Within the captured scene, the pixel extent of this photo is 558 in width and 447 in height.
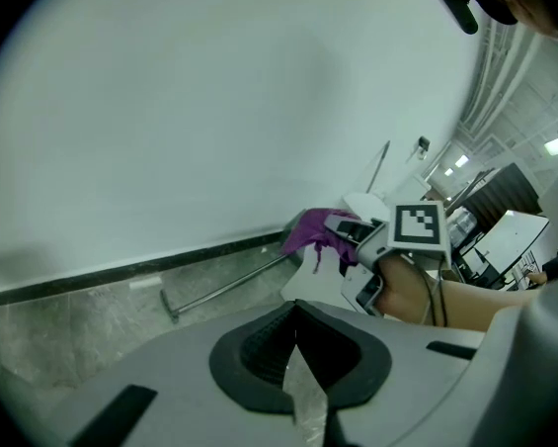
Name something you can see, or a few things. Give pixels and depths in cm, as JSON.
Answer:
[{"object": "cloth", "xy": [312, 228], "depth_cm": 28.1}]

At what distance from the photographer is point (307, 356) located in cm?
8.3

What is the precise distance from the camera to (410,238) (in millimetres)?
127

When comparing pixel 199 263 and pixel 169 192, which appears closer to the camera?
pixel 169 192

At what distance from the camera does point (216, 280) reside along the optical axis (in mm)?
564

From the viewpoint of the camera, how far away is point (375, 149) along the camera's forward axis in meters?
0.70

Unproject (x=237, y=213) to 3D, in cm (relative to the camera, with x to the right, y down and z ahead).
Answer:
(-14.2, -3.6, 50.7)

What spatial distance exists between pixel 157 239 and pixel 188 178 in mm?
222

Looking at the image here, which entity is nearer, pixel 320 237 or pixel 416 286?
pixel 416 286

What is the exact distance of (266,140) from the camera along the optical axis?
357 millimetres

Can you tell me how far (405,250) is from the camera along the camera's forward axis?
135 millimetres

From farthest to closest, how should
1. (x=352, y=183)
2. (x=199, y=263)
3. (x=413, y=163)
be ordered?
(x=413, y=163)
(x=352, y=183)
(x=199, y=263)

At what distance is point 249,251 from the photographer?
72.8 centimetres

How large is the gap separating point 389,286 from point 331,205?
2.780 ft

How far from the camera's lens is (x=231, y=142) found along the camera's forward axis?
0.31m

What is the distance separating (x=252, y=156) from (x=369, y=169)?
820mm

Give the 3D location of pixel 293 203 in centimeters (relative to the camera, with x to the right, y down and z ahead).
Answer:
(6.6, -9.1, 66.4)

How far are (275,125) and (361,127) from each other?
0.41 m
